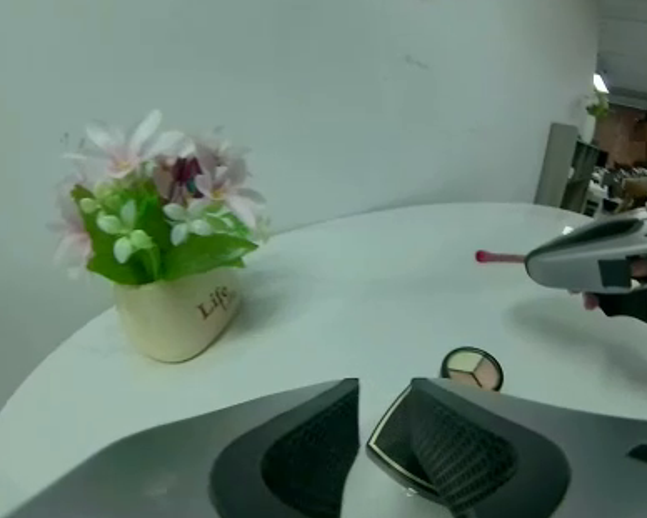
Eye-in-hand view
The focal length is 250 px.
[request] What's the camera's distance to the surface at (x=364, y=40)?
[reply] The camera is 35.5 cm from the surface at (x=364, y=40).
[request] Of the surface at (x=290, y=437) and the flower pot near (x=174, y=315), which one is farther from the camera?
[reply] The flower pot near (x=174, y=315), it's more distant.
[request] Please report the distance between the lens and the surface at (x=456, y=365).
[reply] That's 16.4 cm.
[request] How far is the surface at (x=200, y=288) from where the picture was taken?
[reply] Roughly 21.9 cm.
[request] Camera-to-surface at (x=474, y=352) range?
[reply] 16.9 cm or so.
[request] So how far away from us is the surface at (x=346, y=373) in this picture?
[reply] About 19.3 cm.
